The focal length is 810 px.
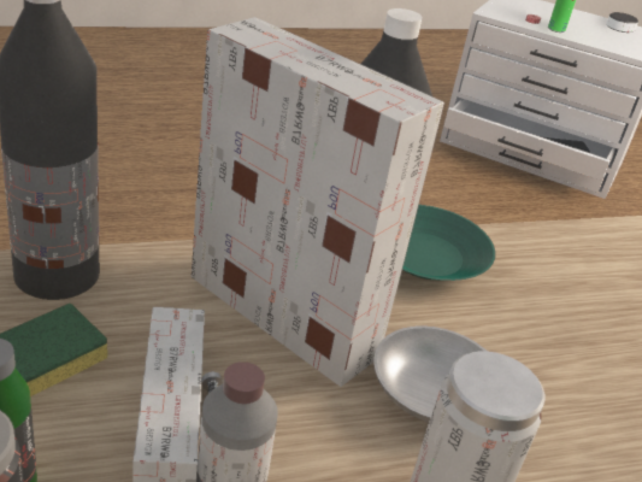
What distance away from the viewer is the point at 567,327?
88.4cm

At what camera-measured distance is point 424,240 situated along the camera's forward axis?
3.190 feet

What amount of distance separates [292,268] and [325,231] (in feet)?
0.213

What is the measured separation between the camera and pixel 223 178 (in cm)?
75.9

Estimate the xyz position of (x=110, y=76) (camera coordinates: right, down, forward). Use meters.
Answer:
(-0.730, -0.570, 2.747)

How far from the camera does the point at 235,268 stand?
799mm

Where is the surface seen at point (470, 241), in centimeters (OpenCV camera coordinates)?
(17.6, 0.1, 96.8)

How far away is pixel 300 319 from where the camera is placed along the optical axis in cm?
76.1

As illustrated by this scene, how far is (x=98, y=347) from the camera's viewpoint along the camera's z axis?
723mm

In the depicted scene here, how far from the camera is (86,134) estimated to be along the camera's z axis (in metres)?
0.714

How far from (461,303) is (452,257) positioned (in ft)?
0.256

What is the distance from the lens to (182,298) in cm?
82.8

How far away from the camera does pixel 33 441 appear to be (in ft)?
1.952

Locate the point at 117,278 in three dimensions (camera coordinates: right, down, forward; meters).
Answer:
(-0.214, 0.040, 0.837)
